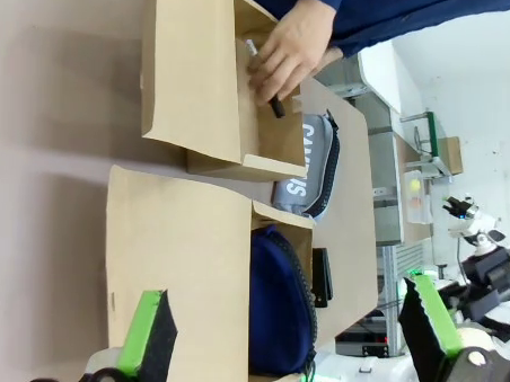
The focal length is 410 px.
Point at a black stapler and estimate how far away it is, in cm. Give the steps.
Position in the image: (322, 276)
Opposite edges: (322, 248), (322, 307)
Size in pixels = 307 - 248 = 59 px
Real size ≈ 12.0 cm
Distance from the camera = focal length × real size / size in pixels = 410 × 12.0 / 59 = 83.4 cm
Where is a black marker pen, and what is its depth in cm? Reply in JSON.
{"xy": [275, 108], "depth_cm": 62.7}
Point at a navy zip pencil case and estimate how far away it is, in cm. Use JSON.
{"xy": [279, 303], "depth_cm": 55.4}
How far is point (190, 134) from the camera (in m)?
0.37
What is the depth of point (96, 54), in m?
0.40
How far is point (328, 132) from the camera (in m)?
0.75
